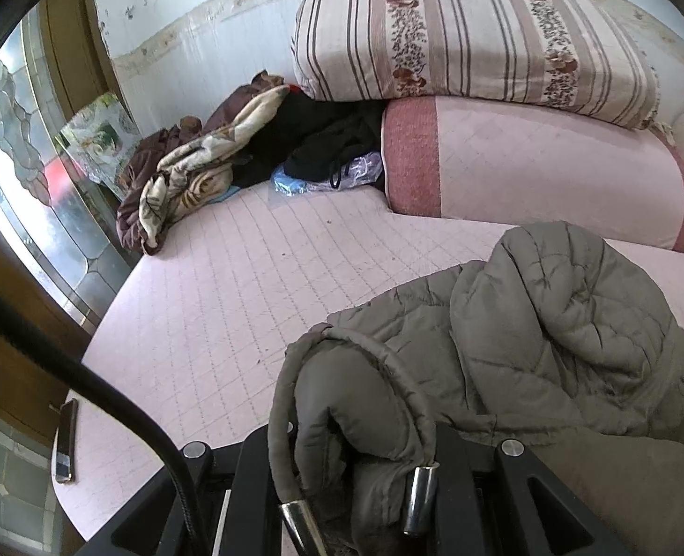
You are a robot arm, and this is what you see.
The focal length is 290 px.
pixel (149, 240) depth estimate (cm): 51.1
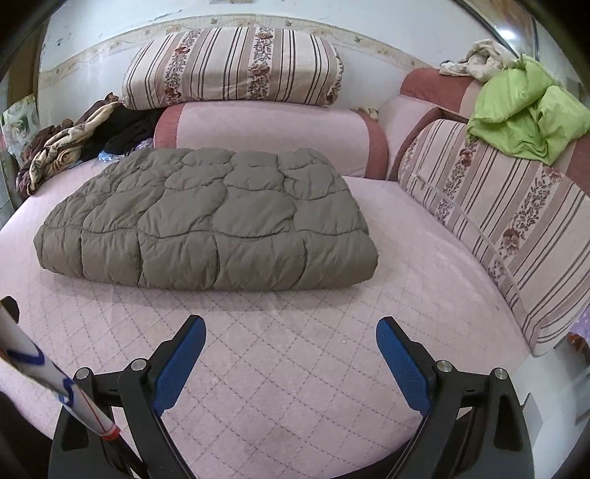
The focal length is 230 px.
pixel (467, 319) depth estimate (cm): 28.9
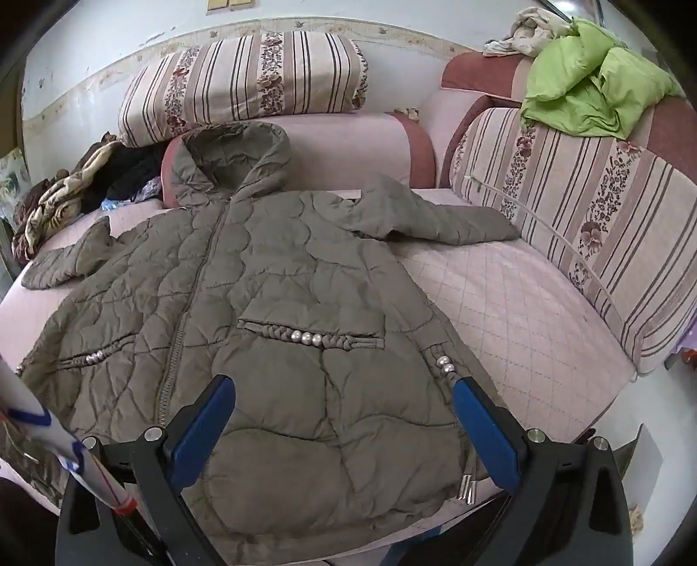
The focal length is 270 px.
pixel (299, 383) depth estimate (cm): 19.8
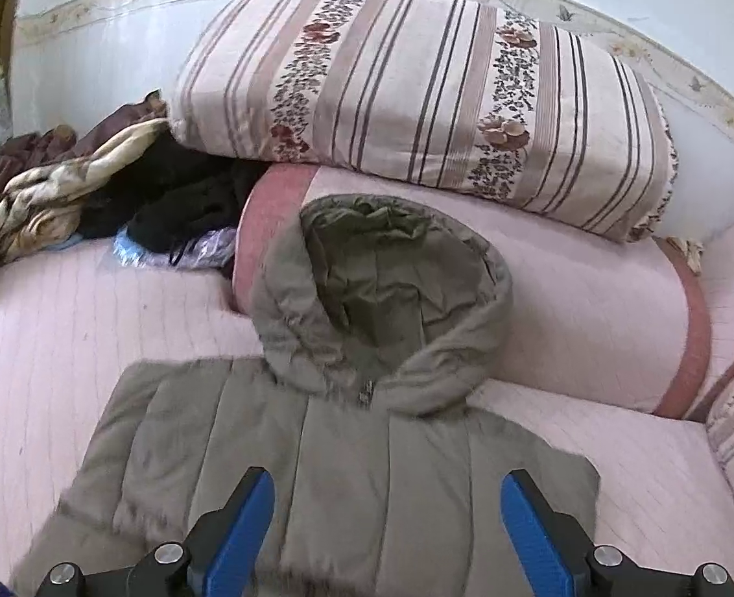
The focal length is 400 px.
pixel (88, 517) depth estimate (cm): 24.0
